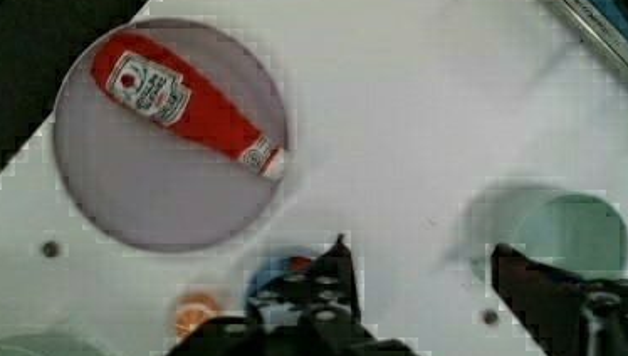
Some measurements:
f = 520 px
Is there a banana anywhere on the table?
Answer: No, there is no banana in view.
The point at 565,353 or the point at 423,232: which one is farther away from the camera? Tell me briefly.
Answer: It would be the point at 423,232.
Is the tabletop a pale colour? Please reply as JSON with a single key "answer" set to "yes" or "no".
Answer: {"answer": "yes"}
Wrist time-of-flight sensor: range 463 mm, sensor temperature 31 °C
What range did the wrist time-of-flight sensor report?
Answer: The wrist time-of-flight sensor reported a range of 463 mm.
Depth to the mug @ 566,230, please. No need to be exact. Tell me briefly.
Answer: 535 millimetres from the camera.
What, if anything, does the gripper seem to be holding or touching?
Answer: The gripper's jaws are apart with nothing held between them, though one finger hangs over a small blue round object and the other overlaps a pale green cup, so I can't tell whether it is touching either.
